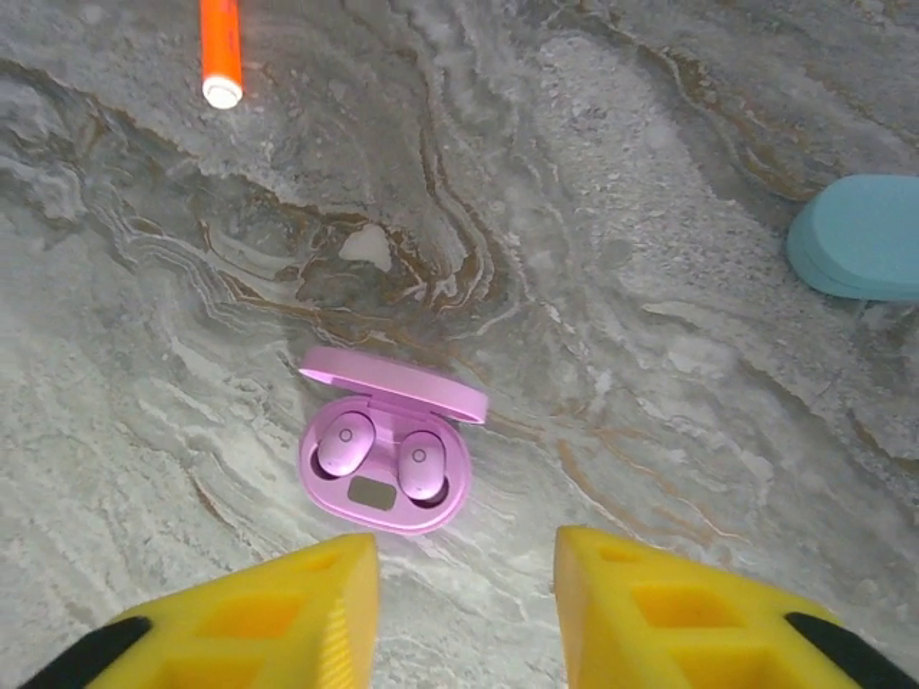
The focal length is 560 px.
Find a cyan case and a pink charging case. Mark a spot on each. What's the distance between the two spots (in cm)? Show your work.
Cyan case: at (862, 237), depth ≈ 18.9 cm
Pink charging case: at (376, 495), depth ≈ 18.3 cm
Gap in the image plane ≈ 18.5 cm
Depth gap = 18.9 − 18.3 = 0.6 cm
Straight-line distance = √(gap in the image plane² + depth gap²) = √(18.5² + 0.6²) = 18.5 cm
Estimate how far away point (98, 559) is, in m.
0.200
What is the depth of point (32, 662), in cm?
19.3
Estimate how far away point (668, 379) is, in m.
0.206
